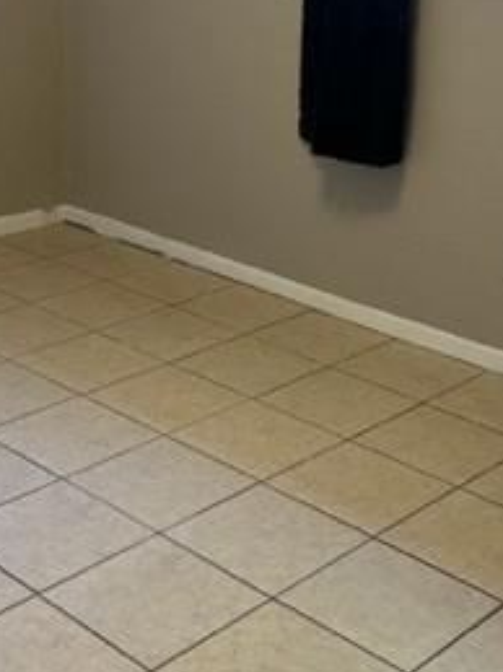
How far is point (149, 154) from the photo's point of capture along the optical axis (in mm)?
4504

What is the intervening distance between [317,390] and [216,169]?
1102 mm

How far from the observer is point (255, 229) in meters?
4.22

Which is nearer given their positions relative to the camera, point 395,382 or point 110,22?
point 395,382

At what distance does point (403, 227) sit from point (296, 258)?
18.3 inches

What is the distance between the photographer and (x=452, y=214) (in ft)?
12.0

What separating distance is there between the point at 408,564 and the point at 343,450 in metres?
0.52

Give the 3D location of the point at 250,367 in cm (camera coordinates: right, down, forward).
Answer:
(0, 9, 366)

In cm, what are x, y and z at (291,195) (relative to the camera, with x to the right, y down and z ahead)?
(13, -47, 407)

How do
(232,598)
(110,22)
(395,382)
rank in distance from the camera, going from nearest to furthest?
(232,598) < (395,382) < (110,22)

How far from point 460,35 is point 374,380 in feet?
3.34

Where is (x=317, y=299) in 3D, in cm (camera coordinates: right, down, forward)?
(22, -12, 411)

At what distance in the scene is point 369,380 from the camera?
11.8 ft

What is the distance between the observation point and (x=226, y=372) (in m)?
3.61

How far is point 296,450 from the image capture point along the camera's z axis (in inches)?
125

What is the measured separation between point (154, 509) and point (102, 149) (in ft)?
7.07

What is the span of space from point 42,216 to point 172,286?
0.87m

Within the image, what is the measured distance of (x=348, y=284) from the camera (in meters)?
4.01

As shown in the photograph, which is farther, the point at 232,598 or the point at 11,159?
the point at 11,159

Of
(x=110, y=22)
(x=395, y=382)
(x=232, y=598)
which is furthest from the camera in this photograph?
(x=110, y=22)

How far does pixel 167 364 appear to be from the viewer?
3.64 meters

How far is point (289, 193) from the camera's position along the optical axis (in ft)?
13.4

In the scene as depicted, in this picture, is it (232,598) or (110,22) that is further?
(110,22)
